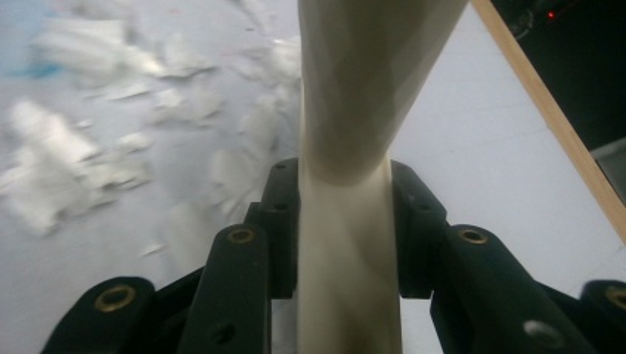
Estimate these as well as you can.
**Depth to the surface at column 70, row 226, please. Roughly is fine.**
12 cm.

**How far is the surface at column 109, row 189 from where the picture was taken? Roughly is fine.**
13 cm.

**Range to the surface at column 81, row 247? Roughly is fine.**
12 cm.

**Between the surface at column 30, row 58 and the surface at column 380, row 326, which is at greater depth?**
The surface at column 30, row 58.

**Checking: how far is the surface at column 464, row 92 from my camera right now? Roughly is fine.**
27 cm.

**Any idea how far the surface at column 380, row 326 is from the surface at column 380, row 164? Roughly is fine.**
4 cm.

